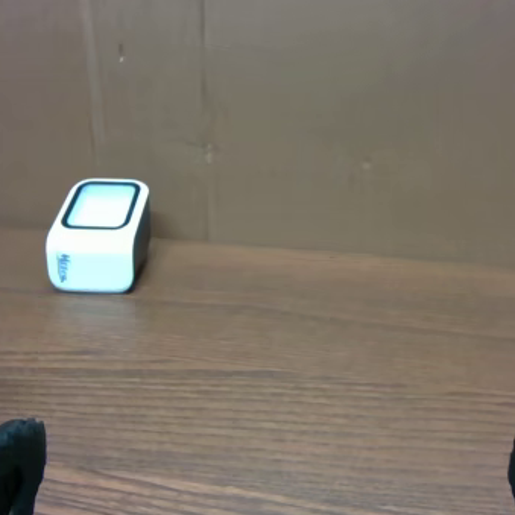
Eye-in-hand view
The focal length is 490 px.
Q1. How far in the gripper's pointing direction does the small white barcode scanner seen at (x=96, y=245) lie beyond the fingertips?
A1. 384 millimetres

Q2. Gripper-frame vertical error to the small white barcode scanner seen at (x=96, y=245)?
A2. Down: 113 millimetres

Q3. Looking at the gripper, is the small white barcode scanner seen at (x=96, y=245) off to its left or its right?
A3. Left

